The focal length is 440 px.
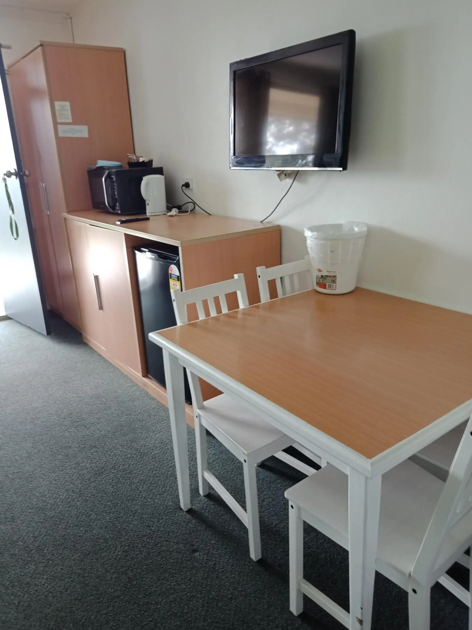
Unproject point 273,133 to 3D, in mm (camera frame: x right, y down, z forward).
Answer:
(173, -831, 2003)

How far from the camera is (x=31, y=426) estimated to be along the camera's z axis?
7.77 feet

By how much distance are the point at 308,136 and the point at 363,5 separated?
0.49 metres

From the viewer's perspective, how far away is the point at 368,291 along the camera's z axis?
6.14 ft

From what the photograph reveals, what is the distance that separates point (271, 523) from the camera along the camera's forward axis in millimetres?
1671

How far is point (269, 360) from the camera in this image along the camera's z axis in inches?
49.9

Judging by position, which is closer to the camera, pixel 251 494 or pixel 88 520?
pixel 251 494

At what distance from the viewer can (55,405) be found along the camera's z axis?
2.58 m

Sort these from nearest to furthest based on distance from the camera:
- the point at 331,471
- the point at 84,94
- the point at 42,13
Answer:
the point at 331,471
the point at 84,94
the point at 42,13

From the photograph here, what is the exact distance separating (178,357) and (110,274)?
1.54 metres

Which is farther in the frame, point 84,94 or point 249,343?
point 84,94

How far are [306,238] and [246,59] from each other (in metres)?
0.88

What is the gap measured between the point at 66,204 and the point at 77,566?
2423 mm

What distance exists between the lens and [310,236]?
1.77m

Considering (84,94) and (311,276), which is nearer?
(311,276)

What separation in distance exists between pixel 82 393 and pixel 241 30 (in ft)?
7.24

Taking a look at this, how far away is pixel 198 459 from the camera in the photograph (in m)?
1.79

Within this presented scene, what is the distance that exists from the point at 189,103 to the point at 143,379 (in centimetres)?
172

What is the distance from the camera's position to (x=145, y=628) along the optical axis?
131cm

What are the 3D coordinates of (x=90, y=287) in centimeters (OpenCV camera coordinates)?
(-104, -19, 309)

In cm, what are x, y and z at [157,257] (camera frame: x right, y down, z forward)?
(-40, -29, 224)

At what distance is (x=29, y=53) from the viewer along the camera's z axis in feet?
9.85

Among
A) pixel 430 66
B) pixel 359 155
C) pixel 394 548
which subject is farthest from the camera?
pixel 359 155
